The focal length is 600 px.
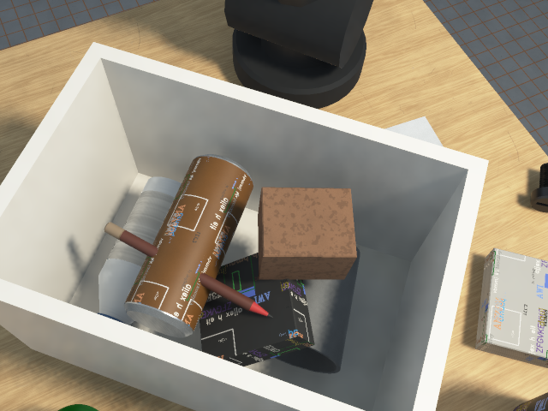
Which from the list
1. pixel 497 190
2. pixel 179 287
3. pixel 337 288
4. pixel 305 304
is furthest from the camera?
pixel 497 190

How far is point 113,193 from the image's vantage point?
0.550 m

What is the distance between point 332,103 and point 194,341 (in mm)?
285

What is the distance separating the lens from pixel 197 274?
1.399 ft

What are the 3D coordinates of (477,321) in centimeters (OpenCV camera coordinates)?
(18.1, 10.3, 53.9)

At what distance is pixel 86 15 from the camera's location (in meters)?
1.834

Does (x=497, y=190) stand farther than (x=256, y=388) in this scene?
Yes

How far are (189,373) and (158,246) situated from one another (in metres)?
0.111

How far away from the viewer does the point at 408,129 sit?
62.9 centimetres

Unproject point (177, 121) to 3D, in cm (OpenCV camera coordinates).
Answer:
(-7.7, -6.8, 48.6)

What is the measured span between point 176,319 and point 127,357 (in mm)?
44

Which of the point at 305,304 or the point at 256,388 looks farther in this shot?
the point at 305,304

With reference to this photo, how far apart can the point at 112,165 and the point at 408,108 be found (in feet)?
1.032

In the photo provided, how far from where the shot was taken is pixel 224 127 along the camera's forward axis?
0.470m

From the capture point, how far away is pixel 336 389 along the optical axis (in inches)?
19.87

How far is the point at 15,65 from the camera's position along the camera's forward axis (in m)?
0.655

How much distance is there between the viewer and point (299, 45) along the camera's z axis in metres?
0.571

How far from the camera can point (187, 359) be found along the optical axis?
34.7 centimetres

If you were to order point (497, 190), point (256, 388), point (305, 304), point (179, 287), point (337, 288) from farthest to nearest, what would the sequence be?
point (497, 190), point (337, 288), point (305, 304), point (179, 287), point (256, 388)

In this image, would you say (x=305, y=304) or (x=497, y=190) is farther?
(x=497, y=190)

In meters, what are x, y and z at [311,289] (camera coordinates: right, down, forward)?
(0.029, 0.066, 0.471)

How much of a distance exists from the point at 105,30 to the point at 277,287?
1.328 ft

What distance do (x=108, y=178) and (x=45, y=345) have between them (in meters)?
0.149
